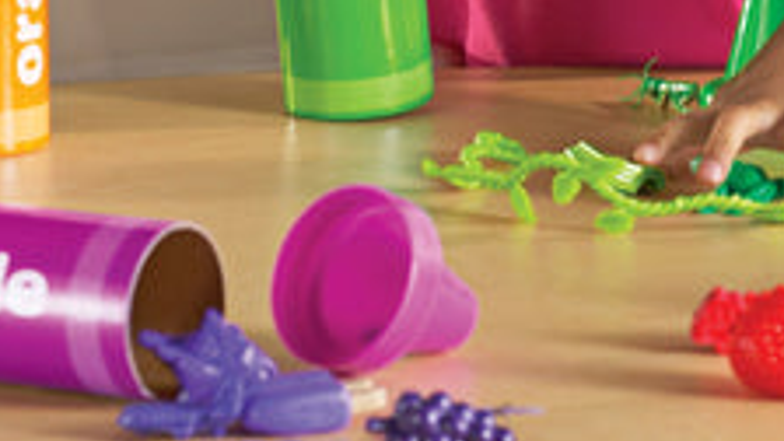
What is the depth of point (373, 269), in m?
2.32
